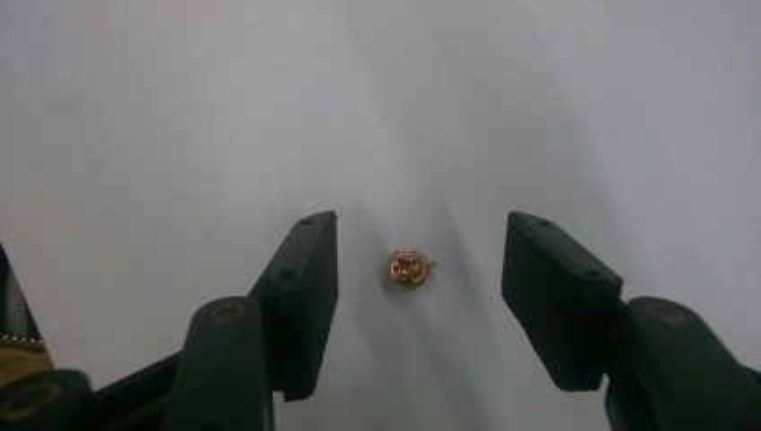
the small copper-coloured bead - width (centimeters):
1.2
the small copper-coloured bead depth from viewpoint (centimeters):
12.3
